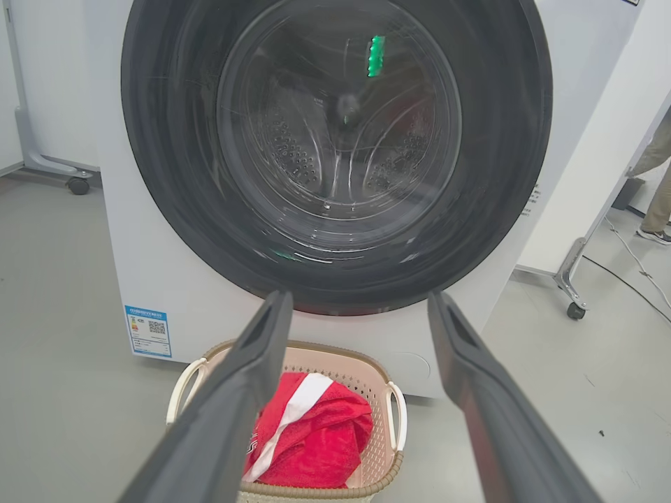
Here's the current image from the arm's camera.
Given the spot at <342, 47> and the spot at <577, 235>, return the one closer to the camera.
The spot at <342, 47>
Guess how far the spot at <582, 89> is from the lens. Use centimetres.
~36.8 cm
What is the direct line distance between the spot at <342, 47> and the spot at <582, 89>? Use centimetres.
~28.0 cm
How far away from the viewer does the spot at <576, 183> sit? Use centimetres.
~96.7 cm
